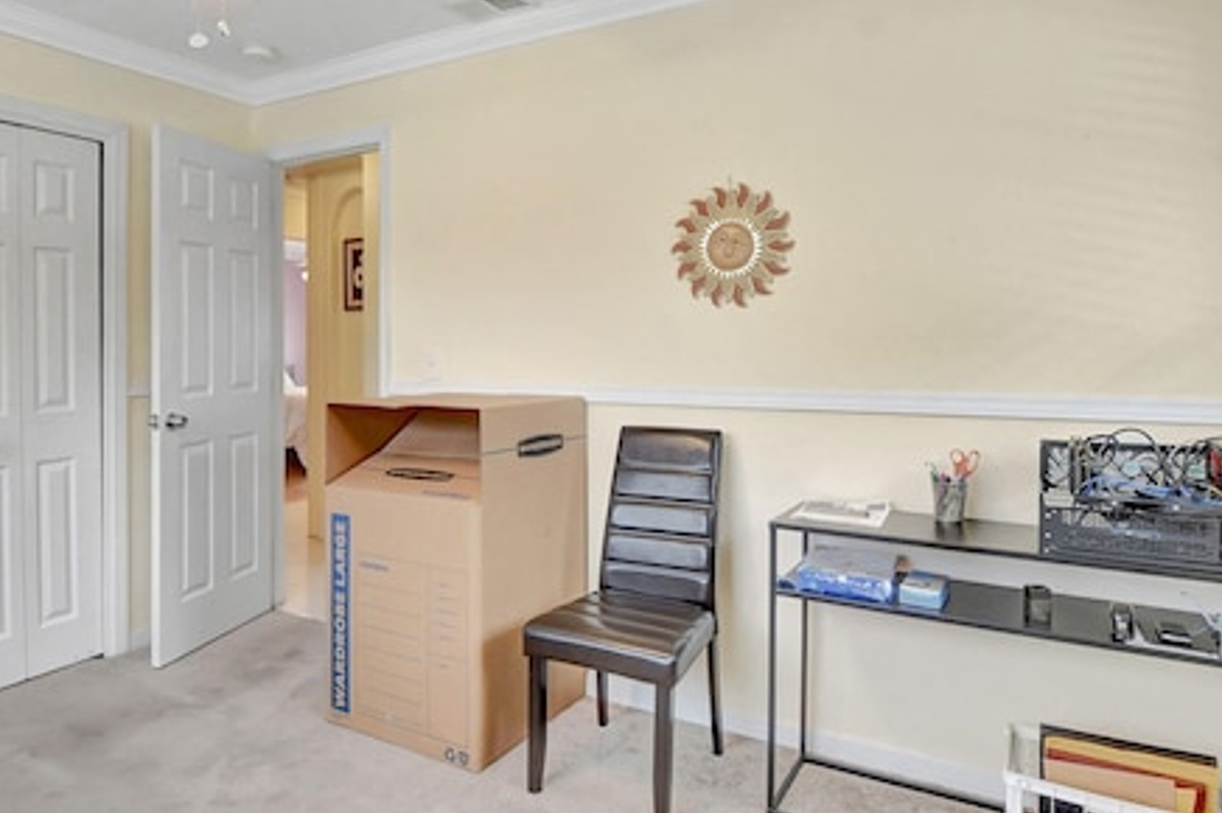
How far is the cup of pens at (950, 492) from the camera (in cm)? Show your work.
Endpoints: (957, 449), (940, 525)
Physical size: about 21.0 cm
Apparent size = sqrt((957 - 940)^2 + (525 - 449)^2) = 78 px
Focal length: about 860 px
Distance from the camera = focal length * physical size / apparent size = 860 * 21.0 / 78 = 231.5 cm
